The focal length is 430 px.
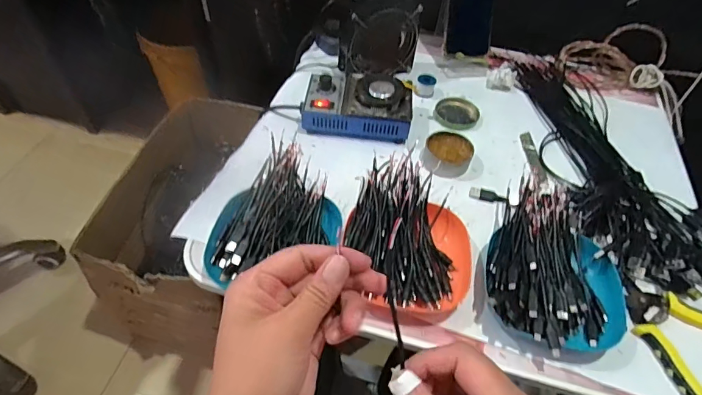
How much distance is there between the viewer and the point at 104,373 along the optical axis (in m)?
0.883

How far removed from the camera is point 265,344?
0.794 feet

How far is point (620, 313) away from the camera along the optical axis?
0.435m

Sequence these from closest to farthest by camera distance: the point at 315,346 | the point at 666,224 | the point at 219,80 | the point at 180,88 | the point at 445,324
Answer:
1. the point at 315,346
2. the point at 445,324
3. the point at 666,224
4. the point at 219,80
5. the point at 180,88

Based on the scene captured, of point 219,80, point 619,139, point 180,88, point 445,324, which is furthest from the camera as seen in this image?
point 180,88

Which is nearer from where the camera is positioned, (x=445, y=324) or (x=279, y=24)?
(x=445, y=324)

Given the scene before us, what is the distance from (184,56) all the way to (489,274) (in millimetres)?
1039

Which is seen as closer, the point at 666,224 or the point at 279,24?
the point at 666,224

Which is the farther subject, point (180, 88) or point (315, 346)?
point (180, 88)

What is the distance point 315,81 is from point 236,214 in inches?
9.74

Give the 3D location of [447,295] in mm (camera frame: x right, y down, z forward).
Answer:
(101, 102, 455)

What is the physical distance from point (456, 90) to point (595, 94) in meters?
0.220

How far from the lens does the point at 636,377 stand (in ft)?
1.396

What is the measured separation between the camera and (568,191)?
56.3cm

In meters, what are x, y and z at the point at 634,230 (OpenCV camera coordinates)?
(0.333, 0.038, 0.511)

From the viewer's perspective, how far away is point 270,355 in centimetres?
24.1

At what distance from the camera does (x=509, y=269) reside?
445mm

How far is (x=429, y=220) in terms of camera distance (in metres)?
0.504

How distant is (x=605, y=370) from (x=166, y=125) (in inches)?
33.97

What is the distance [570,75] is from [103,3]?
3.304 feet

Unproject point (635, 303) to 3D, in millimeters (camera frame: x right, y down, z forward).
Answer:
(305, 114, 465)

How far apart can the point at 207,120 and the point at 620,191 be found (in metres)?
0.823

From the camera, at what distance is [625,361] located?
434 millimetres
